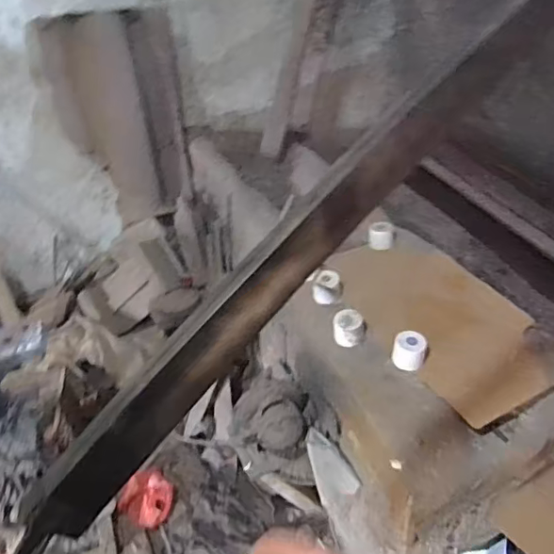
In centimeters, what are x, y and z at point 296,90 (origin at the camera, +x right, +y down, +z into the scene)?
(6.8, -66.0, 192.6)

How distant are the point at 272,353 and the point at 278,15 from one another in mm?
1247

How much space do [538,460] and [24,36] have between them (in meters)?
1.86

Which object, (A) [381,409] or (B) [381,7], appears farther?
(B) [381,7]

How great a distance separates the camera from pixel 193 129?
6.912 ft

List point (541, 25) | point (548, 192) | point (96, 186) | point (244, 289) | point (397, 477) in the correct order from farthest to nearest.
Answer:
point (96, 186)
point (548, 192)
point (541, 25)
point (397, 477)
point (244, 289)

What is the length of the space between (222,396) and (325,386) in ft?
1.77

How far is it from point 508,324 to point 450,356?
152mm

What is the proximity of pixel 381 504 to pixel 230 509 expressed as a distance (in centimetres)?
55.5

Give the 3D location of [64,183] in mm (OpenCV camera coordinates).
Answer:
(-784, -346, 2005)

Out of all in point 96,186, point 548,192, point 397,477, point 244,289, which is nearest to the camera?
point 244,289

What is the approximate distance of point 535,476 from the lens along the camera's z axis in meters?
1.23

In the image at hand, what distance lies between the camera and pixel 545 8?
1.52 meters

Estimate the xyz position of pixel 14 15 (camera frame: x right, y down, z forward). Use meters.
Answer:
(-0.801, -0.799, 1.659)

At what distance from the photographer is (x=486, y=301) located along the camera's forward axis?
1.29m

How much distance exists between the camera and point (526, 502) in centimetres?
119.6

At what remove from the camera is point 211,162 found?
182.1cm

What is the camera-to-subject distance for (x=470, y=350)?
1.18 m

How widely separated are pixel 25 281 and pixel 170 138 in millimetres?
800

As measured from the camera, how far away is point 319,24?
2.06m

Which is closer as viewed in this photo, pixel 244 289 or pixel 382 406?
pixel 244 289

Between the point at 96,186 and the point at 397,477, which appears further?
the point at 96,186

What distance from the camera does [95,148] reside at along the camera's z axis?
193.3cm
